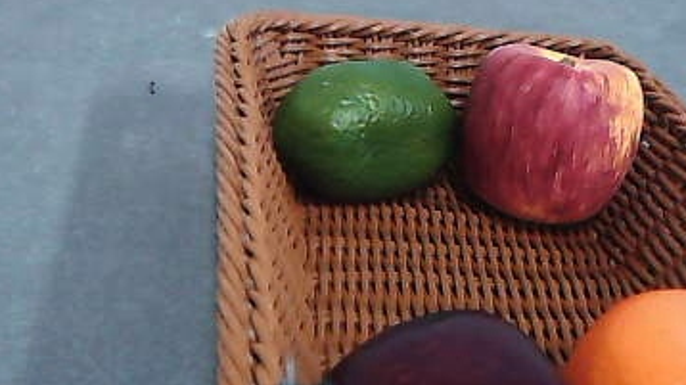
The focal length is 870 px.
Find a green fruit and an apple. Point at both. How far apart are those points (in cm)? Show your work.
Green fruit: pixel (366, 127), depth: about 33.9 cm
Apple: pixel (552, 117), depth: about 33.3 cm
Difference in the image plane: about 7.1 cm
Depth difference = 33.9 - 33.3 = 0.6 cm
Distance = sqrt(difference in the image plane^2 + depth difference^2) = sqrt(7.1^2 + 0.6^2) = 7.1 cm
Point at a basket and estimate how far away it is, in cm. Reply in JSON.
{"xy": [319, 274], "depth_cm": 32.6}
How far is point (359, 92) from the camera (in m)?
0.341
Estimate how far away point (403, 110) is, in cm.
34.5
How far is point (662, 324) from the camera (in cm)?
23.4
